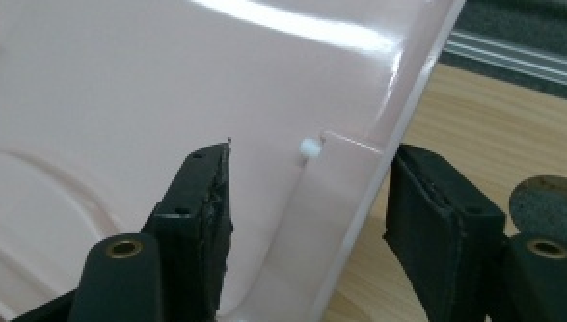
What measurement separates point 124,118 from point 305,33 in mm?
80

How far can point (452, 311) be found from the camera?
0.245ft

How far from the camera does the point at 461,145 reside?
265 millimetres

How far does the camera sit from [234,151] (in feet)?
0.471

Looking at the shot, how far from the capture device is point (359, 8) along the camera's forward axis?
0.470 feet

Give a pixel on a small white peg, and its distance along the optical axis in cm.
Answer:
[309, 147], 12.4 cm

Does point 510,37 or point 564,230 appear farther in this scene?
point 510,37

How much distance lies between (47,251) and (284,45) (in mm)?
115

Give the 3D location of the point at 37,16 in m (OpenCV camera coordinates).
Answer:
(-0.110, -0.065, 0.183)

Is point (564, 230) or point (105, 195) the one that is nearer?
point (105, 195)

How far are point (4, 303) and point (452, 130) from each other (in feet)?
0.822

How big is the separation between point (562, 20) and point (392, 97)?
4.139 feet

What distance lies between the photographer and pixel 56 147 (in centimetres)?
17.1

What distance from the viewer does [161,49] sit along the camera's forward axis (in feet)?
0.551

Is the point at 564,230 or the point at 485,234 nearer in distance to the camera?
the point at 485,234

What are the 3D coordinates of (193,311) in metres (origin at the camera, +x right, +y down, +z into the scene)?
(-0.016, 0.026, 0.074)

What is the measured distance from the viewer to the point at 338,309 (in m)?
0.221

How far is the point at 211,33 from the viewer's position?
0.534 ft
